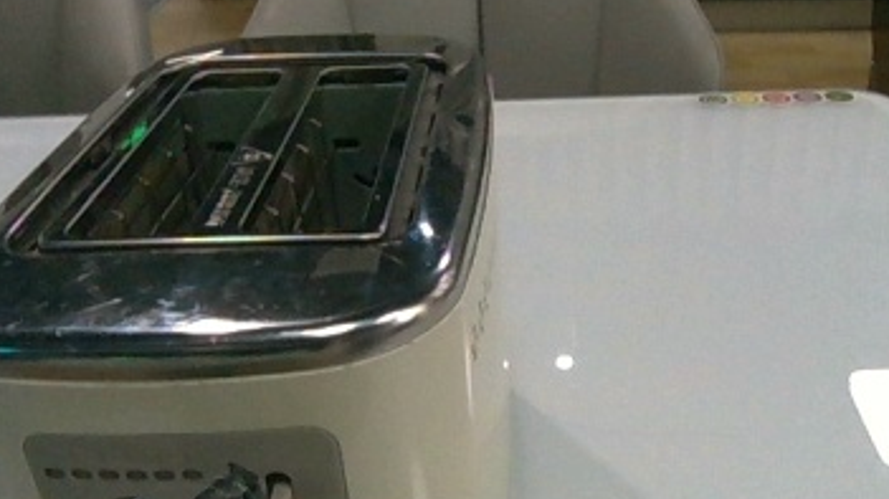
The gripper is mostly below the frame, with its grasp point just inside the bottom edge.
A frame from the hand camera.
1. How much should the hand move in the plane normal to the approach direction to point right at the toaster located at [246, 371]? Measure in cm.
8.5 centimeters to the left and 8.2 centimeters down
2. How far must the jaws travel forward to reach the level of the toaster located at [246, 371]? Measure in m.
0.129 meters
